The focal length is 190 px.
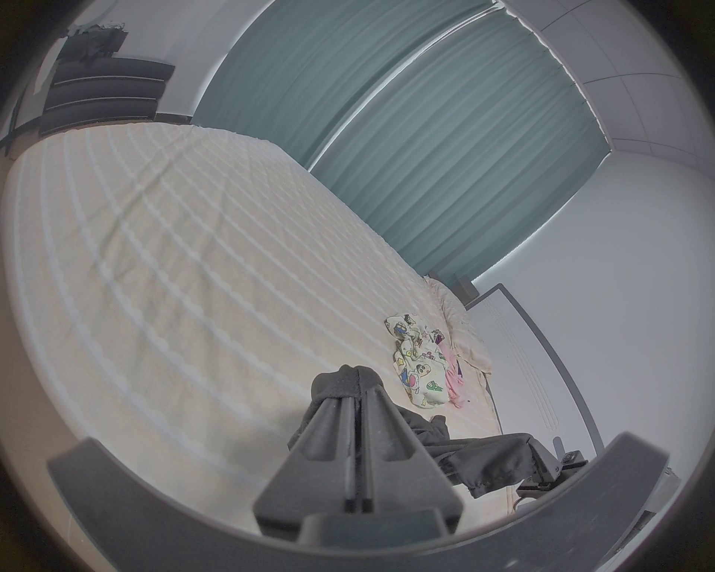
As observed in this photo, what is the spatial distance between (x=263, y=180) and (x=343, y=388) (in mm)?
830

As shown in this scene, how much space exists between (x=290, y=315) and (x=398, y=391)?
1.099 feet

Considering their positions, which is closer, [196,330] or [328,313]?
[196,330]

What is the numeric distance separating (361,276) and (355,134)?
4.198 feet

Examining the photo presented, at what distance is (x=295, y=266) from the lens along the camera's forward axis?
0.494 m

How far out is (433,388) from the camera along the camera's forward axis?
473mm

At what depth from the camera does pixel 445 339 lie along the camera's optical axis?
3.062 ft

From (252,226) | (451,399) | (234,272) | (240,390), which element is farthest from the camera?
(451,399)

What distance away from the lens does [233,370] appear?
24.2cm

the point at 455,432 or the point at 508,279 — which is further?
the point at 508,279

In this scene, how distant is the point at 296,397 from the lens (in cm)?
28.5

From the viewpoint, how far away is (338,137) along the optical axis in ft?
4.299

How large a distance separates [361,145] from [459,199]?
91.0 cm

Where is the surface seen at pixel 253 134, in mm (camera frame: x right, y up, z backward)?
(-936, 1376, -1341)

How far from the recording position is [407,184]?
1.425m

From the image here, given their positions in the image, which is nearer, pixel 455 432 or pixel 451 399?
pixel 455 432

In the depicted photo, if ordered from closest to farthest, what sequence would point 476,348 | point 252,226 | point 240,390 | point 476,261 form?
point 240,390
point 252,226
point 476,348
point 476,261

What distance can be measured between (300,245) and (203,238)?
0.281 m

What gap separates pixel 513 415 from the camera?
0.696 meters

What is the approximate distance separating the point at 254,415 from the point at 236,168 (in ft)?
2.550

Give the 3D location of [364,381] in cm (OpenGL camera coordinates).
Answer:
(0.4, -4.7, -8.9)

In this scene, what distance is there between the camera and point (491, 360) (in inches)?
39.87

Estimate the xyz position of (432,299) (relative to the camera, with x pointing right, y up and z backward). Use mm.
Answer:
(488, -85, -1203)
